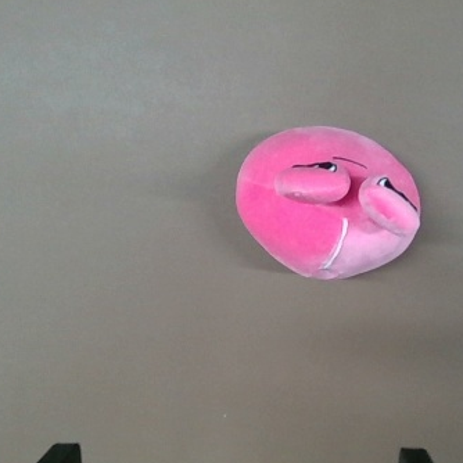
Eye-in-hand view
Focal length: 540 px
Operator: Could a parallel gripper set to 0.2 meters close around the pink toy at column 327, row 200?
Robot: Yes.
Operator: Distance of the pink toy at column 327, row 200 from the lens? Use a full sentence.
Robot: Judging by eye, the pink toy at column 327, row 200 is 0.441 meters from the camera.
